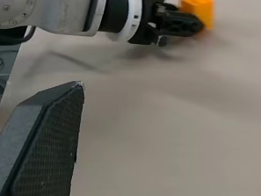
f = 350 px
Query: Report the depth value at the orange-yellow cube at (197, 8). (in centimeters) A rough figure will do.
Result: 40
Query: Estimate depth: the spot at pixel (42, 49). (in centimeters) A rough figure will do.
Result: 39
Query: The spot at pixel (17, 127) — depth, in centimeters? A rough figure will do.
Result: 7
